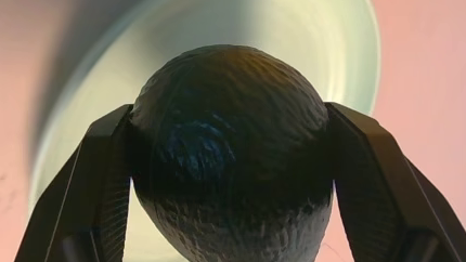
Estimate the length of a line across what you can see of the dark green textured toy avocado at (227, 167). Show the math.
Actual span ≈ 4.9 cm
Edges: (132, 167), (328, 167)
Apparent span = 328 - 132 = 196 px
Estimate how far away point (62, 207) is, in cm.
8.2
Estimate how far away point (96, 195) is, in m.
0.086
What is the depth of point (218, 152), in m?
0.095
